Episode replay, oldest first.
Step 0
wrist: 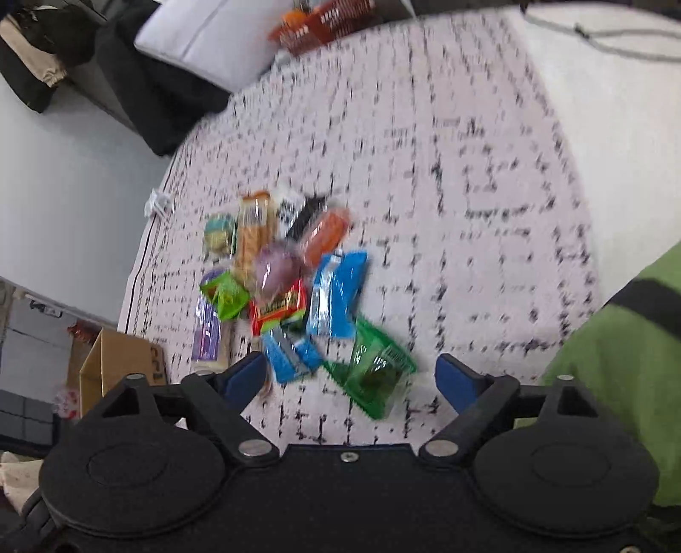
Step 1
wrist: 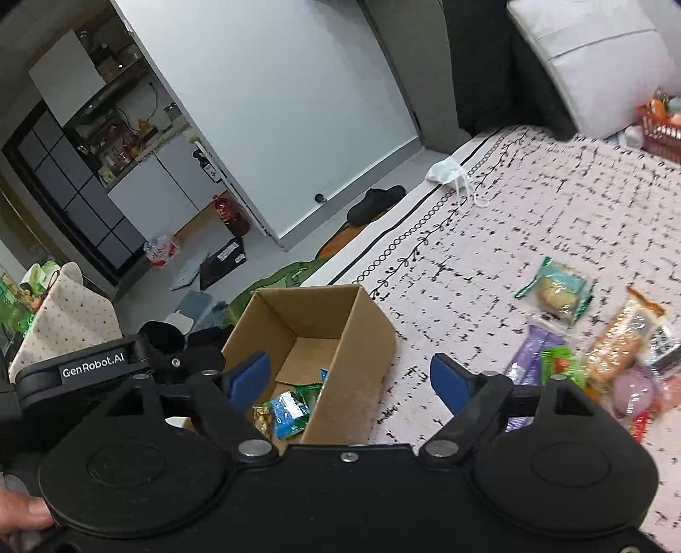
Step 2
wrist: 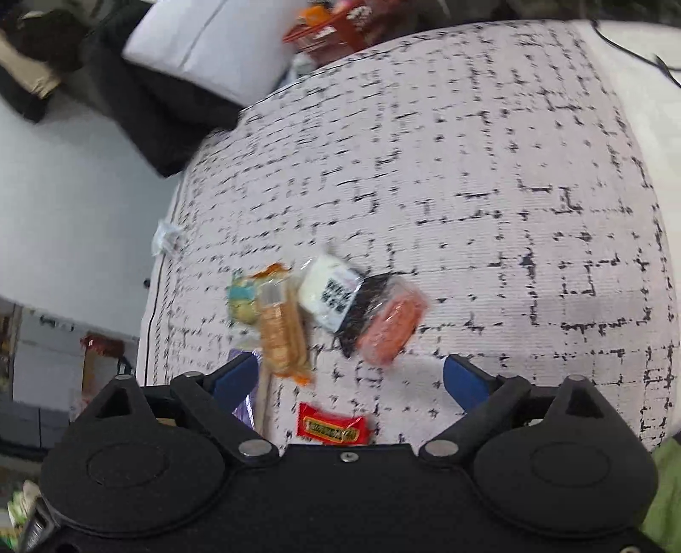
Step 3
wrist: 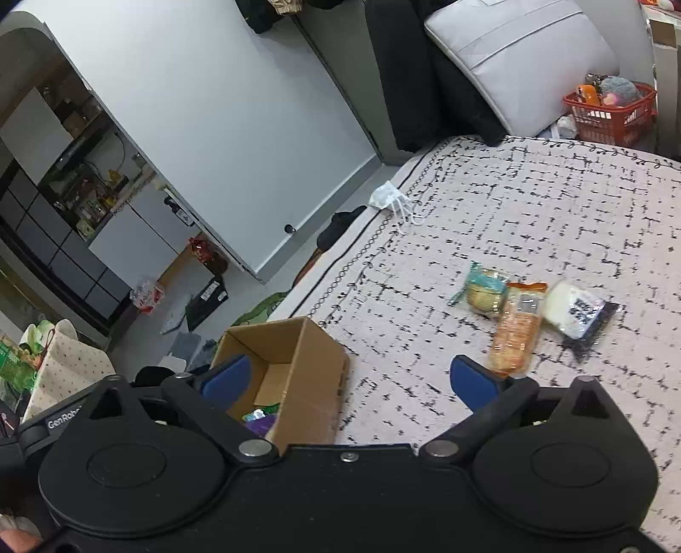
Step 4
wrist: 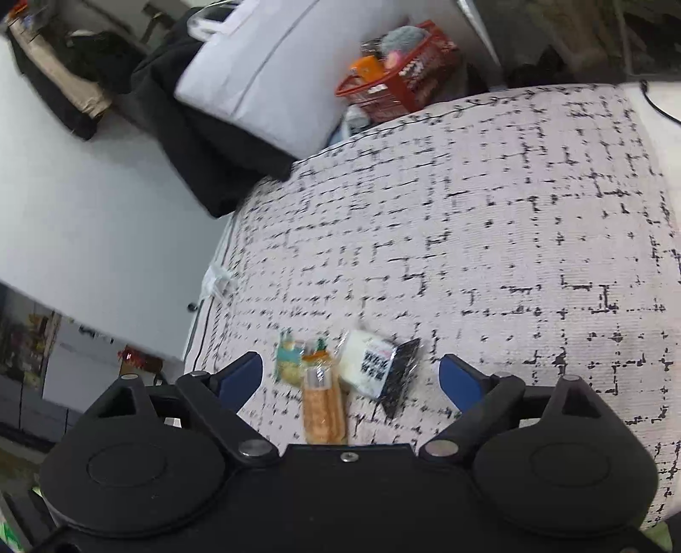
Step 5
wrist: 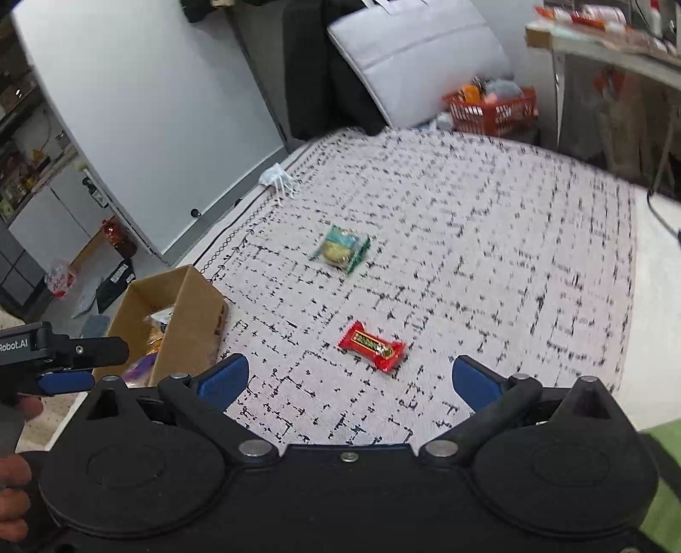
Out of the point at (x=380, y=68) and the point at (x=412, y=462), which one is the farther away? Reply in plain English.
Of the point at (x=380, y=68) and the point at (x=412, y=462), the one farther from the camera is the point at (x=380, y=68).
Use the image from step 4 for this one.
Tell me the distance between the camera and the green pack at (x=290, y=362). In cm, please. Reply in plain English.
The depth of the green pack at (x=290, y=362) is 33.0 cm.
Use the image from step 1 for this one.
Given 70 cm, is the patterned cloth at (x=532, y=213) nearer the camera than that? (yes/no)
yes
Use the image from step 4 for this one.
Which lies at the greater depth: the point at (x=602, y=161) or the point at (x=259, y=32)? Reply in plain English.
When the point at (x=602, y=161) and the point at (x=259, y=32) are compared by camera distance, the farther is the point at (x=259, y=32).
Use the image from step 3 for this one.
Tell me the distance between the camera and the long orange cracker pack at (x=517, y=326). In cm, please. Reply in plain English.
The distance between the lens and the long orange cracker pack at (x=517, y=326) is 26.5 cm.
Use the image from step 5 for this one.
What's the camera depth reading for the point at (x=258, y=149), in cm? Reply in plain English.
The distance from the camera to the point at (x=258, y=149) is 157.4 cm.
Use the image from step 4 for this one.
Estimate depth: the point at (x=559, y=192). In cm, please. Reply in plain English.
The range from the camera to the point at (x=559, y=192) is 22.2 cm.
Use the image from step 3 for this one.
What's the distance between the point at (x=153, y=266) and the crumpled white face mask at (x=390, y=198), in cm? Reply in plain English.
The point at (x=153, y=266) and the crumpled white face mask at (x=390, y=198) are 235.8 cm apart.
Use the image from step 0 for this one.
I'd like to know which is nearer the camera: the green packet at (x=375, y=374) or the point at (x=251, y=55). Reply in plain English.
Between the green packet at (x=375, y=374) and the point at (x=251, y=55), the one closer to the camera is the green packet at (x=375, y=374).
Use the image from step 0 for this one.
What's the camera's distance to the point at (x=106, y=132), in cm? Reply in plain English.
The picture puts the point at (x=106, y=132) at a depth of 108.2 cm.
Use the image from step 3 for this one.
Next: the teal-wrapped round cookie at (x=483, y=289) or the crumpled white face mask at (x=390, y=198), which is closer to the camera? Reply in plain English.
Out of the teal-wrapped round cookie at (x=483, y=289) and the crumpled white face mask at (x=390, y=198), closest to the camera is the teal-wrapped round cookie.
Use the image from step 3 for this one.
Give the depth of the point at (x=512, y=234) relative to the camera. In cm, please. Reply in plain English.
Relative to the camera, the point at (x=512, y=234) sits at a depth of 36.9 cm.
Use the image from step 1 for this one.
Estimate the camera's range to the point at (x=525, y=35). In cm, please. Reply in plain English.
From where the picture was taken, the point at (x=525, y=35) is about 34.6 cm away.
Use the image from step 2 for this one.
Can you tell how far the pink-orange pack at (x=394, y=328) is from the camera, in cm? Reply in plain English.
The estimated depth of the pink-orange pack at (x=394, y=328) from the camera is 21.1 cm.
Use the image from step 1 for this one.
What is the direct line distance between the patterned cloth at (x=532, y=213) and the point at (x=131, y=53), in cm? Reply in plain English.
A string stretched from the patterned cloth at (x=532, y=213) to the point at (x=131, y=53) would measure 278.3 cm.
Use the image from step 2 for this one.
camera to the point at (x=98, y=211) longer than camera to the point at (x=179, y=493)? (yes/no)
yes
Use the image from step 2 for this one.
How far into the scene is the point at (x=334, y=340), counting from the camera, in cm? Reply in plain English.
The depth at the point at (x=334, y=340) is 25.8 cm.
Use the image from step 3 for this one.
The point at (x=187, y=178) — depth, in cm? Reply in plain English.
Relative to the camera, the point at (x=187, y=178) sits at a depth of 115.5 cm.
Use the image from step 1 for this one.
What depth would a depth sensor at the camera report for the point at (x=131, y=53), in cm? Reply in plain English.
The depth of the point at (x=131, y=53) is 152.1 cm.
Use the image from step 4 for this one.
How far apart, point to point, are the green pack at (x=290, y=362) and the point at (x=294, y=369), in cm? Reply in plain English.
Measured in 3D, the distance from the green pack at (x=290, y=362) to the point at (x=294, y=369) is 1.1 cm.
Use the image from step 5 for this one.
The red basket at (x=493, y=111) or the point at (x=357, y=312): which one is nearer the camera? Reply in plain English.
In the comparison between the red basket at (x=493, y=111) and the point at (x=357, y=312), the closer to the camera is the point at (x=357, y=312).
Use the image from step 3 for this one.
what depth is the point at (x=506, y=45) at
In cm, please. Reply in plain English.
From the lens, the point at (x=506, y=45) is about 39.2 cm away.
